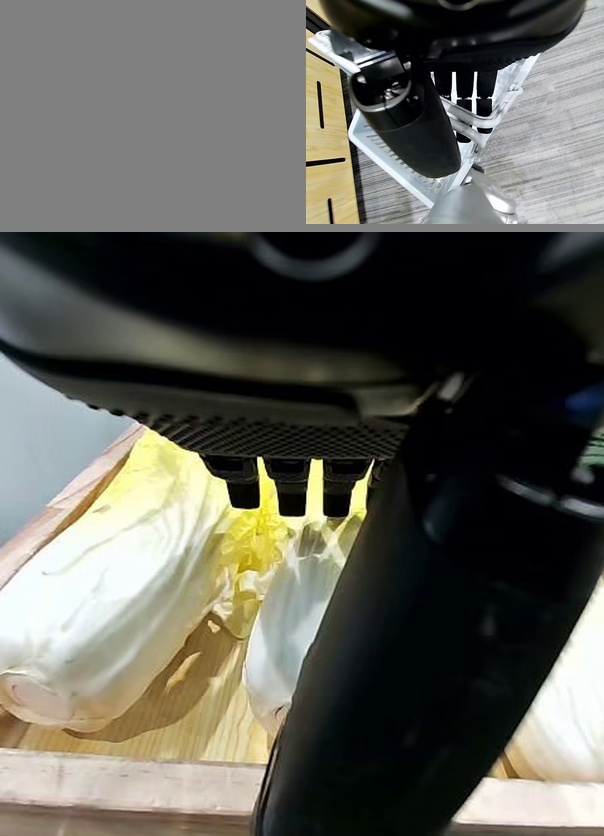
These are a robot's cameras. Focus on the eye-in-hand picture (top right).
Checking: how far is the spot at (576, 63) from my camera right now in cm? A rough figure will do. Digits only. 58
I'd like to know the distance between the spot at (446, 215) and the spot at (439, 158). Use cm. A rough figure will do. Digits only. 12
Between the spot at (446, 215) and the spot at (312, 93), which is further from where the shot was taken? spot at (312, 93)
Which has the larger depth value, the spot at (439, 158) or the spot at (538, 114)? spot at (538, 114)
